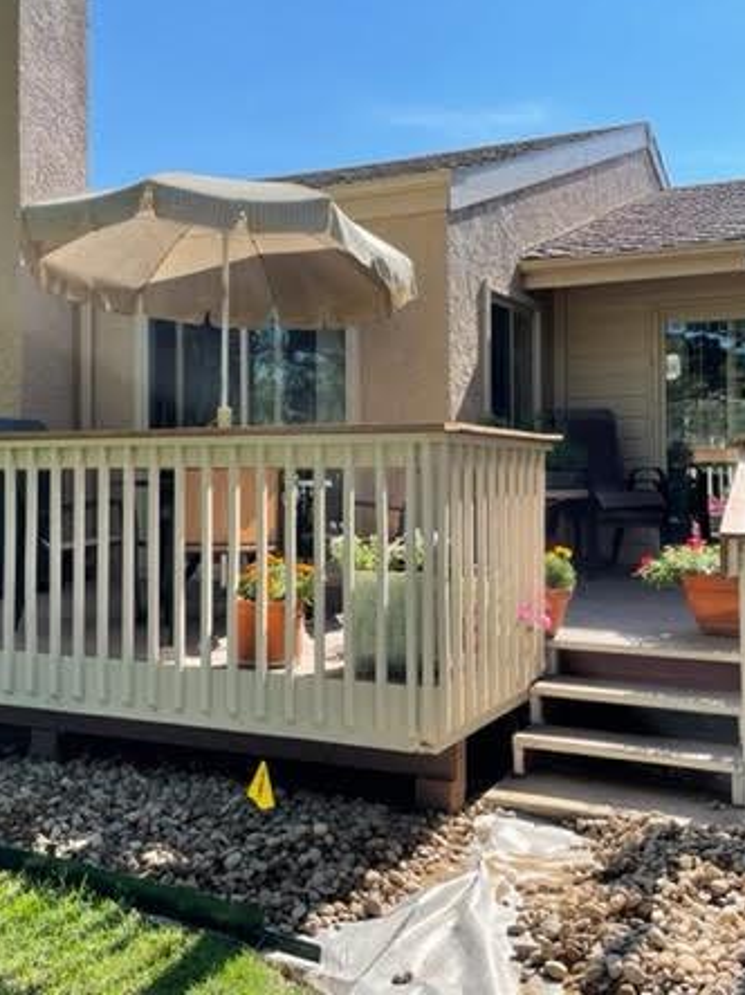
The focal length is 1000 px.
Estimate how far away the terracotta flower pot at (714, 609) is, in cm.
491.0
